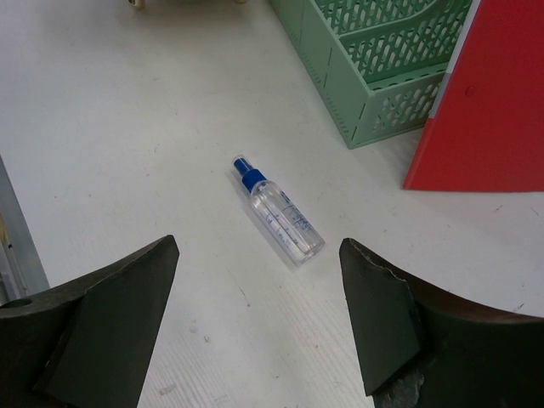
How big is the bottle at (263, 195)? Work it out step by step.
True size ≈ 13.3 cm
Edge pixels: (234, 159), (312, 256)
Apparent size = √((312 − 234)² + (256 − 159)²) = 124 px
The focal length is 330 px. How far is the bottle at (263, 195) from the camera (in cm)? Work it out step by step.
Depth = focal length × true size / apparent size = 330 × 13.3 / 124 = 35.4 cm
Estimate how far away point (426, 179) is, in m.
0.350
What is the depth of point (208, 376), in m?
0.291
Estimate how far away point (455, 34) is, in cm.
39.6
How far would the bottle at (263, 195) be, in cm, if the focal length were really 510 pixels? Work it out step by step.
Depth = focal length × true size / apparent size = 510 × 13.3 / 124 = 54.7 cm
